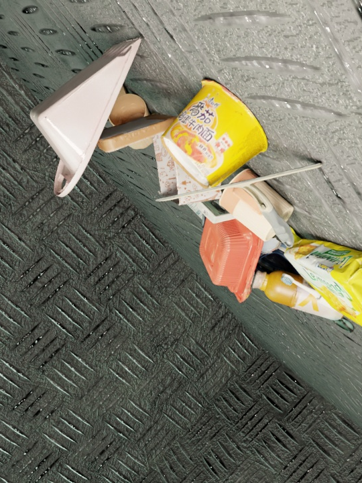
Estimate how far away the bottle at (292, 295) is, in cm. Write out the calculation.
Endpoints: (252, 283), (343, 316)
Real span ≈ 19.3 cm
Apparent span = sqrt((343 - 252)^2 + (316 - 283)^2) = 97 px
Focal length ≈ 620 px
Depth = focal length * real span / apparent span = 620 * 19.3 / 97 = 123.4 cm
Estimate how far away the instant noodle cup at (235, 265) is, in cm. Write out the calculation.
Endpoints: (237, 220), (237, 300)
Real span ≈ 15.8 cm
Apparent span = 300 - 220 = 80 px
Depth = focal length * real span / apparent span = 620 * 15.8 / 80 = 122.5 cm
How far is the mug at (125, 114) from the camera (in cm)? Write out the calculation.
Endpoints: (117, 98), (152, 143)
Real span ≈ 12.5 cm
Apparent span = sqrt((152 - 117)^2 + (143 - 98)^2) = 57 px
Depth = focal length * real span / apparent span = 620 * 12.5 / 57 = 136.0 cm
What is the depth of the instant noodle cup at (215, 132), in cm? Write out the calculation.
Endpoints: (201, 82), (267, 146)
Real span ≈ 13.8 cm
Apparent span = sqrt((267 - 201)^2 + (146 - 82)^2) = 92 px
Depth = focal length * real span / apparent span = 620 * 13.8 / 92 = 93.0 cm
